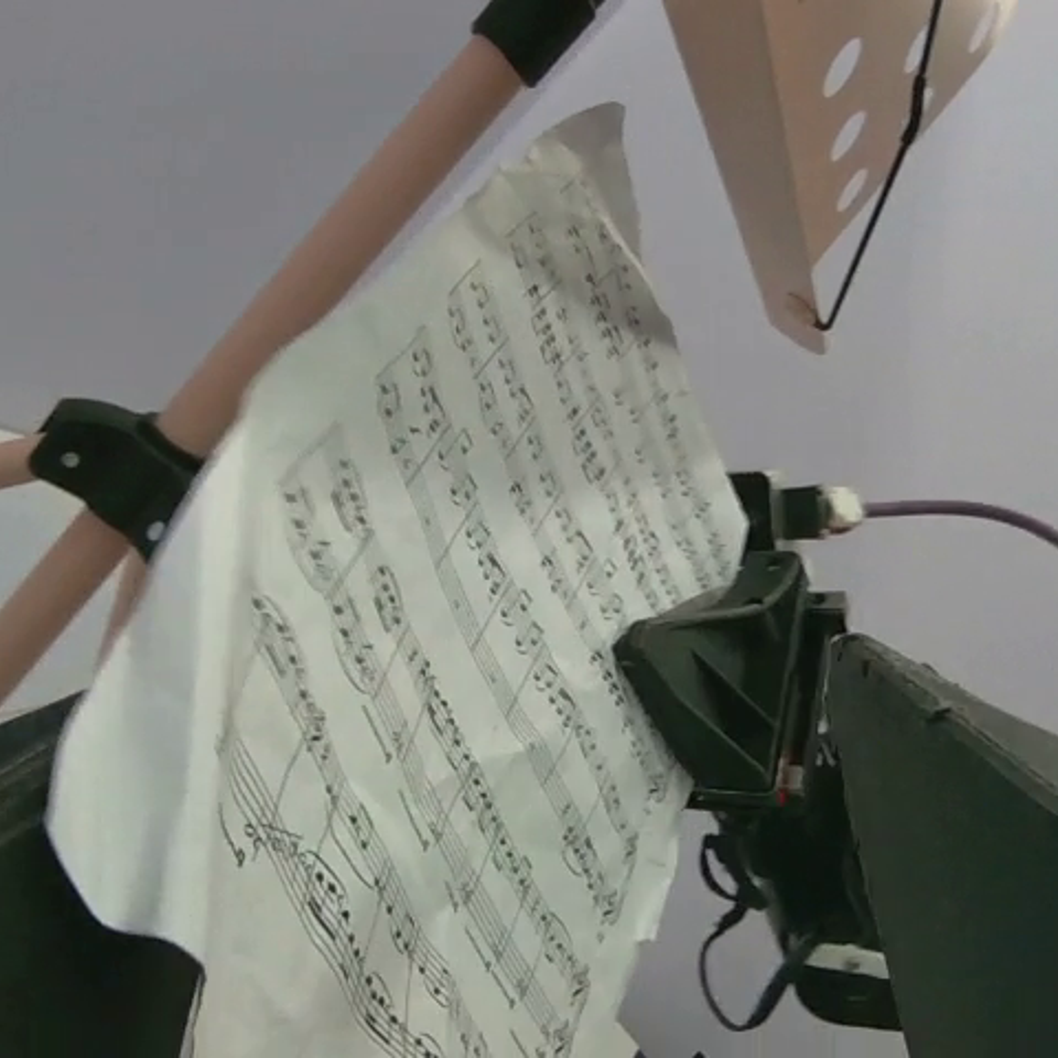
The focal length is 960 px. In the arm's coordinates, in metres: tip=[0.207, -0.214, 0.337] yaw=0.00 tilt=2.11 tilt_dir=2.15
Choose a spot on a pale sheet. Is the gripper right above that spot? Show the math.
Pale sheet: pixel (373, 787)
Where the gripper would land: (264, 941)
Error right in the image ≈ -0.001 m
Error up in the image ≈ 0.034 m
Image right, in the arm's axes = (cos(yaw), sin(yaw)) = (cos(0.00), sin(0.00)) = (1.000, 0.000)
Image up, in the arm's axes = (-sin(yaw), cos(yaw)) = (0.000, 1.000)
Move = error right * image right + error up * image up = -0.001 * (1.000, 0.000) + 0.034 * (0.000, 1.000) = (-0.001, 0.034) m
Target = tip + move = (0.207, -0.214) + (-0.001, 0.034) = (0.206, -0.180) m
Distance to move = sqrt((-0.001)^2 + 0.034^2) = 0.034 m
Lined up (within 0.02 m)? 0.034 >= 0.02, so no
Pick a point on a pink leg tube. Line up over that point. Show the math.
Pink leg tube: pixel (477, 87)
Where the gripper would land: (264, 941)
Error right in the image ≈ -0.104 m, after correcting for the viewing angle (in raw pixels, the point is right of the landing spot)
Error up in the image ≈ 0.130 m
Image right, in the arm's axes = (cos(yaw), sin(yaw)) = (cos(0.00), sin(0.00)) = (1.000, 0.000)
Image up, in the arm's axes = (-sin(yaw), cos(yaw)) = (0.000, 1.000)
Move = error right * image right + error up * image up = -0.104 * (1.000, 0.000) + 0.130 * (0.000, 1.000) = (-0.104, 0.130) m
Target = tip + move = (0.207, -0.214) + (-0.104, 0.130) = (0.103, -0.084) m
Distance to move = sqrt((-0.104)^2 + 0.130^2) = 0.166 m
Lined up already (within 0.02 m)? 0.166 >= 0.02, so no
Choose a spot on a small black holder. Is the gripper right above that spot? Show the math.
Small black holder: pixel (106, 457)
Where the gripper would land: (264, 941)
Error right in the image ≈ -0.115 m
Error up in the image ≈ 0.130 m
Image right, in the arm's axes = (cos(yaw), sin(yaw)) = (cos(0.00), sin(0.00)) = (1.000, 0.000)
Image up, in the arm's axes = (-sin(yaw), cos(yaw)) = (0.000, 1.000)
Move = error right * image right + error up * image up = -0.115 * (1.000, 0.000) + 0.130 * (0.000, 1.000) = (-0.115, 0.130) m
Target = tip + move = (0.207, -0.214) + (-0.115, 0.130) = (0.092, -0.084) m
Distance to move = sqrt((-0.115)^2 + 0.130^2) = 0.174 m
Lined up (within 0.02 m)? 0.174 >= 0.02, so no
